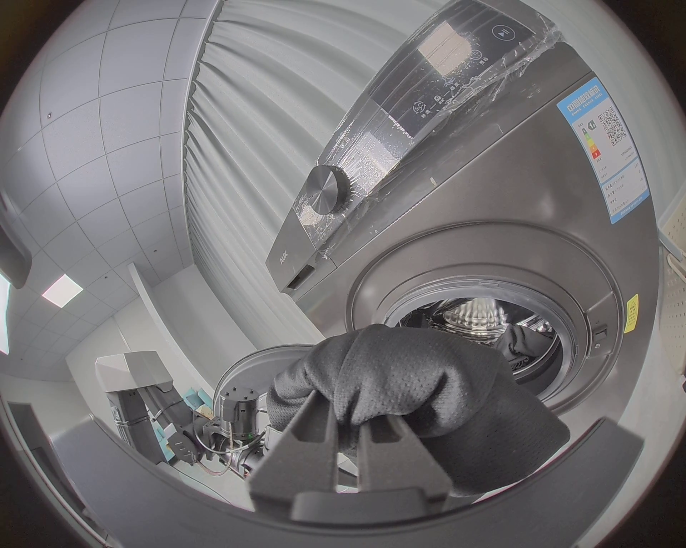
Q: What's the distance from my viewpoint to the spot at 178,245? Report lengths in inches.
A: 108.5 inches.
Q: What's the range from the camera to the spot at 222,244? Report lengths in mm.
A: 1911 millimeters.
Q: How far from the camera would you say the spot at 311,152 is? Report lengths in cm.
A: 77.3 centimeters.
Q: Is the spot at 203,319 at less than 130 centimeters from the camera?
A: Nope.
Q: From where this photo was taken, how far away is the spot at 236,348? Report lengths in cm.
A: 315.0 centimeters.
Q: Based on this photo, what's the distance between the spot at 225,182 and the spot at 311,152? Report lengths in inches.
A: 39.1 inches.
